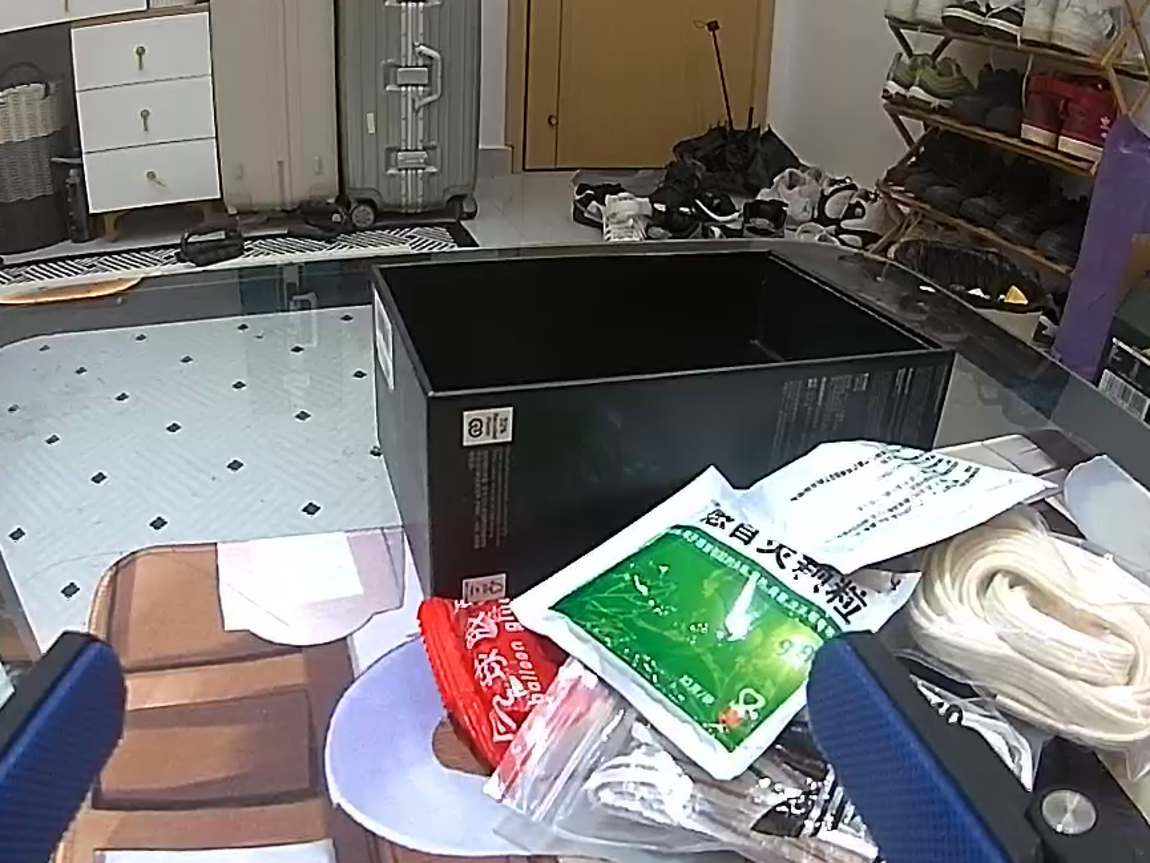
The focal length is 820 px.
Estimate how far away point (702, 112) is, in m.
2.51
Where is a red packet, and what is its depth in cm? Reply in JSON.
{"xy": [491, 670], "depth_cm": 18.3}
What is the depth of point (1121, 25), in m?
1.06
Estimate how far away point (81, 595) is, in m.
0.24
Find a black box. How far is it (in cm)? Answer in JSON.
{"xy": [551, 395], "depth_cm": 20.2}
